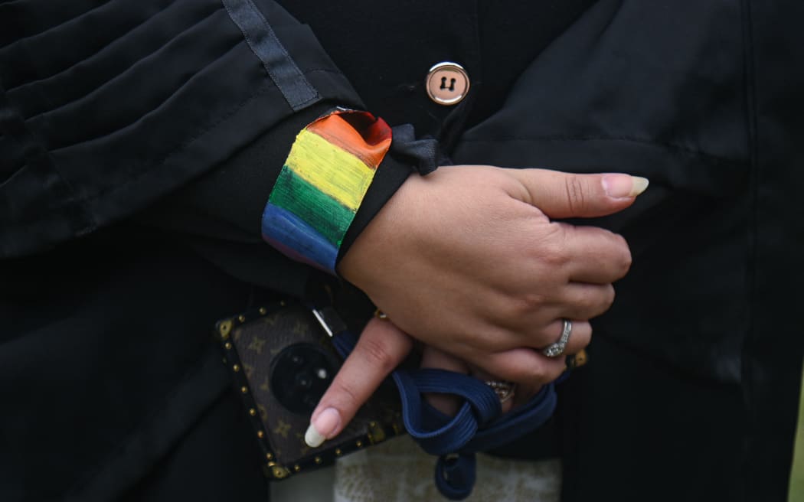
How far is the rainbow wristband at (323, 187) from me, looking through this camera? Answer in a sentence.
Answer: The rainbow wristband at (323, 187) sits about 59.3 cm away.
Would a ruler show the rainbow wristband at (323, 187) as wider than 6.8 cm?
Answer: No
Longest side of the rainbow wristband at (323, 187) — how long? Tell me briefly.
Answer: around 8.5 cm
